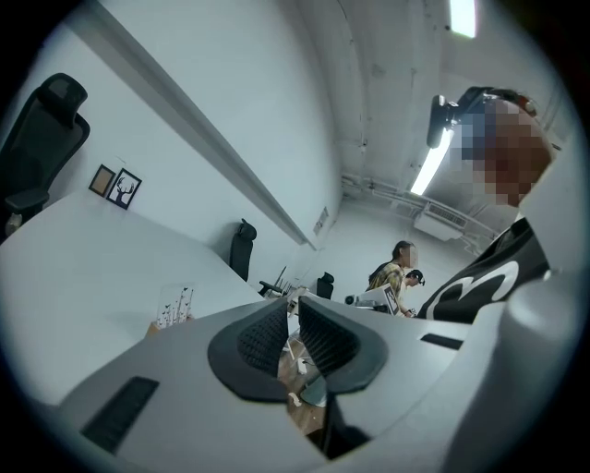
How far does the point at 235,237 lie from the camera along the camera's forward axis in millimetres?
1045

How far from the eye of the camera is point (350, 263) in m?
2.732

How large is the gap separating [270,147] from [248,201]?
0.533m

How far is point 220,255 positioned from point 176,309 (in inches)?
43.45

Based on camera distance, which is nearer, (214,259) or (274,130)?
(214,259)

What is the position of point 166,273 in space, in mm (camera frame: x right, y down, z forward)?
(-473, 139, 397)

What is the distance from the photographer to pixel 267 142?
3.264 ft

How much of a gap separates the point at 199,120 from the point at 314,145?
1.289 meters

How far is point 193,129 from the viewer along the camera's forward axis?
2.089 ft

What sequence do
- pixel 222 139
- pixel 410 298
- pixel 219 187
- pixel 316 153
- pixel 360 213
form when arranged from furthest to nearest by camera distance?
1. pixel 360 213
2. pixel 410 298
3. pixel 316 153
4. pixel 219 187
5. pixel 222 139

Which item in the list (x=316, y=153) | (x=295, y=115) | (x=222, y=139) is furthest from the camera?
(x=316, y=153)

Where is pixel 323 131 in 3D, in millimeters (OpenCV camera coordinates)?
(377, -1372, 1552)

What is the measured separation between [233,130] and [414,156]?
240.8 cm

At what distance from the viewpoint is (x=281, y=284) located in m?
2.421

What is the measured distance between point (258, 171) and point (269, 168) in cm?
12.7

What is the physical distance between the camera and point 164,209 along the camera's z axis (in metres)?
0.701

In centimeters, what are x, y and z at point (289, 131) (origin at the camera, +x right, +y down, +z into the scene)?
(-5.0, -98.3, 112.4)

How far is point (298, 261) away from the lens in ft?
8.690

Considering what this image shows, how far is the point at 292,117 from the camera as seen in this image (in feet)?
3.529

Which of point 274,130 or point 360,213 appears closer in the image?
point 274,130

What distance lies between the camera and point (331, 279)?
2621mm

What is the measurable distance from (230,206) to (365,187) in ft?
8.199

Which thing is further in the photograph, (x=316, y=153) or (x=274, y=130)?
(x=316, y=153)
